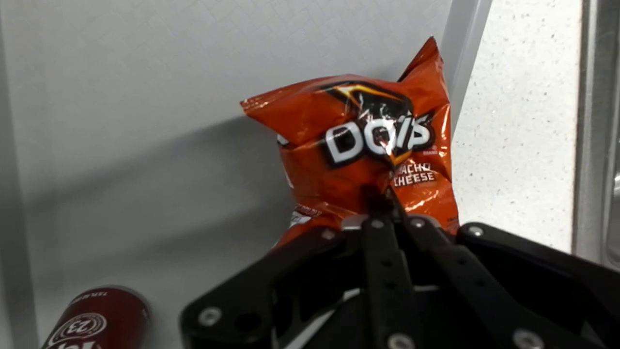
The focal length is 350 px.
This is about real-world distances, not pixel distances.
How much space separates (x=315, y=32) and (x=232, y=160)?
102 mm

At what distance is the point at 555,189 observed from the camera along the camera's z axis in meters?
0.32

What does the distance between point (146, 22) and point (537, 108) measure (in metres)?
0.30

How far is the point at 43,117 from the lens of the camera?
21.3 centimetres

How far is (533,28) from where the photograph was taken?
264 mm

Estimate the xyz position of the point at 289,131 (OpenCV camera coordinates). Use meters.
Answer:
(-0.010, -0.016, 0.146)

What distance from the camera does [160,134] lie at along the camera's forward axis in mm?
231

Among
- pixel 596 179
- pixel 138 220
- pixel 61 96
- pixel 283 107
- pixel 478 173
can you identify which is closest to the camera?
pixel 283 107

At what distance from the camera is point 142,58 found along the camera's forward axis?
0.701ft

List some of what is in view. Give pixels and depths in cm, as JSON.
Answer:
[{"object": "red chip bag", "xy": [358, 160], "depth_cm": 14.5}]

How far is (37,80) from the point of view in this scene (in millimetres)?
206

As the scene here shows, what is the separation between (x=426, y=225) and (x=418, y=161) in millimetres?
43

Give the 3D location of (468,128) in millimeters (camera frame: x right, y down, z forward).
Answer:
(123, -34, 282)

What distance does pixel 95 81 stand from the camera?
8.38 inches

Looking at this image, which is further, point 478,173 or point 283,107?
point 478,173

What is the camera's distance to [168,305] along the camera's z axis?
0.907ft

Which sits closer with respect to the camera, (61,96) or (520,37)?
(61,96)

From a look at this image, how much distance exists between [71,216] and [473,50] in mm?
294
